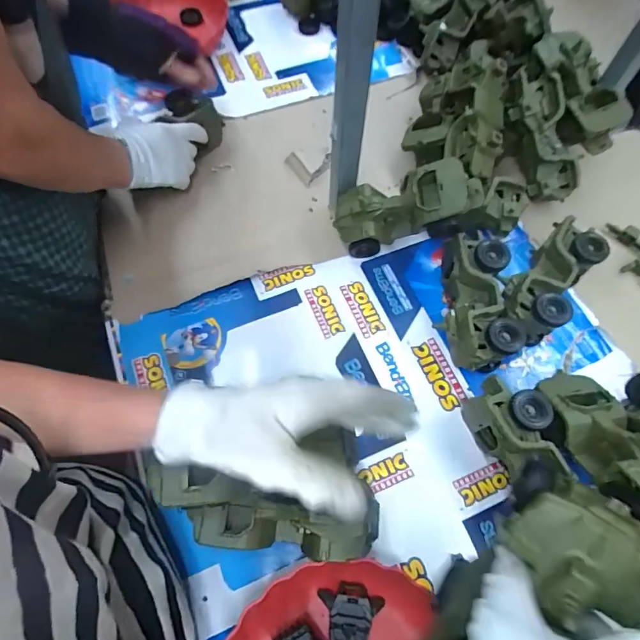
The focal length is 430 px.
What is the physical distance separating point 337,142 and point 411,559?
1.642ft

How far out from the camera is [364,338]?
0.574 meters

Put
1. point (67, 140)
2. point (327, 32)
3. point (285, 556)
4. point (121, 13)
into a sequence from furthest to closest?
point (327, 32) > point (121, 13) > point (285, 556) > point (67, 140)

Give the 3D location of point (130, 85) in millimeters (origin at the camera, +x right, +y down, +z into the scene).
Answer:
(-333, -411, 747)

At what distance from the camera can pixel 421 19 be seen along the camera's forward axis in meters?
0.784

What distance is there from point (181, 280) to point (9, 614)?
454 millimetres

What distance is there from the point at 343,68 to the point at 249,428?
400mm

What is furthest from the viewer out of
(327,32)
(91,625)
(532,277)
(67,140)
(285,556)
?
(327,32)

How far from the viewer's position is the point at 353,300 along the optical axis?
0.595m

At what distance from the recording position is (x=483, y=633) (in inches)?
9.51

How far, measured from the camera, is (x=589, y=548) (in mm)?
243

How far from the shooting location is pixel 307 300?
23.37 inches

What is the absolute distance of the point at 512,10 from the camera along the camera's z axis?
0.692 metres

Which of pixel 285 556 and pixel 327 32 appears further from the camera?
pixel 327 32

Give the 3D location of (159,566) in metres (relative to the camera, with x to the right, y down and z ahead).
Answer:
(-0.138, 0.212, 0.365)

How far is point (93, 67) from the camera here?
28.21 inches

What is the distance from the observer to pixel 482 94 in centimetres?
61.6

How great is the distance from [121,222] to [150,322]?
0.589ft

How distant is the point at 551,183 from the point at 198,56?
56.8cm

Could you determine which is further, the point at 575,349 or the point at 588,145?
the point at 588,145

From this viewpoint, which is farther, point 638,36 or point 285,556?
point 638,36

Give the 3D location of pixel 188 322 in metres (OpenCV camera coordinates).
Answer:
(-0.179, 0.004, 0.580)

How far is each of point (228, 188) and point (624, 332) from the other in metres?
0.626
